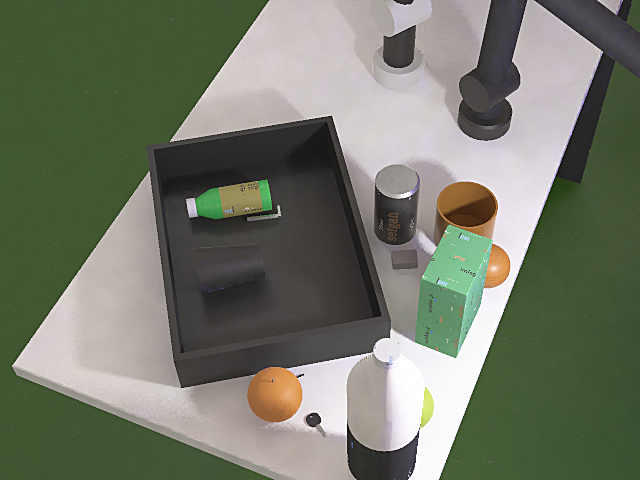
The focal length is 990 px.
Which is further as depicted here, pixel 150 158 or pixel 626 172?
pixel 626 172

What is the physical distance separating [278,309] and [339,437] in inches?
8.78

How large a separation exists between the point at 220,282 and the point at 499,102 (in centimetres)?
54.9

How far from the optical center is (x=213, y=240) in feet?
5.063

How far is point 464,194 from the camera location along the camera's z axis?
1.521 m

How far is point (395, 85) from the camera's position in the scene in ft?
5.659

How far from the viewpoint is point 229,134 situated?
62.18 inches

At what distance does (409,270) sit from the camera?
1503mm

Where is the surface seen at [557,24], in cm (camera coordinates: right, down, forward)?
(43.7, -39.7, 182.7)

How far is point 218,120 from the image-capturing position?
1.702 m

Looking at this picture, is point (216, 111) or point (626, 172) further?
point (626, 172)

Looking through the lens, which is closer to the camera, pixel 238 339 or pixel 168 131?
pixel 238 339

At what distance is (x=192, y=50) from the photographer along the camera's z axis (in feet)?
9.329

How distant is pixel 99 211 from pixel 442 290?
140.2 cm

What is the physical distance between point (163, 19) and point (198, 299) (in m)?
1.652

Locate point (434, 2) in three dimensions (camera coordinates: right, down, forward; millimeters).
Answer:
(216, -448, 1873)

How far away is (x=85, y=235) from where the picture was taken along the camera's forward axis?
2.449 meters
